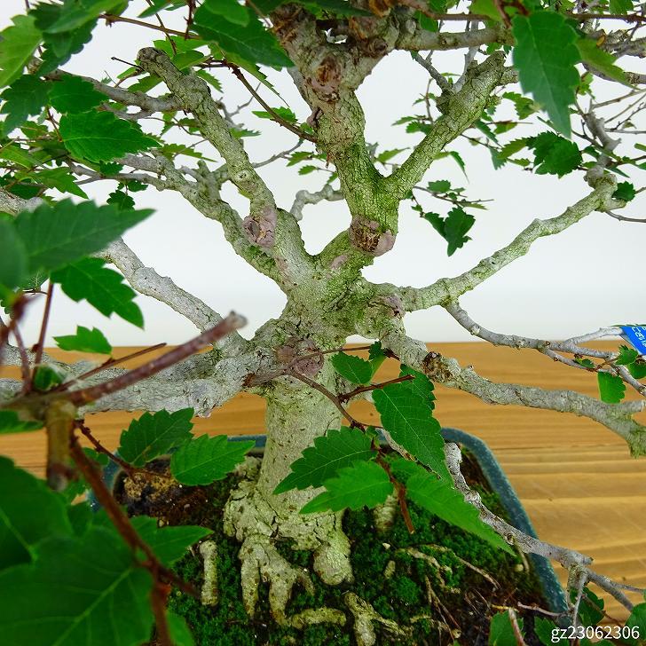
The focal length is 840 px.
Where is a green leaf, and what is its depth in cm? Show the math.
Position in the image: (71, 232)
Edge pixels: (23, 242), (151, 212)
Size in the image = √((151 - 23)² + (242 - 212)²) = 131 px
True size ≈ 3.0 cm
Distance = focal length × true size / size in the image = 840 × 3.0 / 131 = 19.2 cm
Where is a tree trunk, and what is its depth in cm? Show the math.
Position in the image: (283, 508)
Edge pixels: (278, 620), (297, 381)
Size in the image = √((297 - 278)² + (620 - 381)²) = 240 px
True size ≈ 10.0 cm
Distance = focal length × true size / size in the image = 840 × 10.0 / 240 = 35.0 cm
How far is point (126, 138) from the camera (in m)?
0.250
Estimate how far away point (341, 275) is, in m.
0.310
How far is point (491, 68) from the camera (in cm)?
27.8
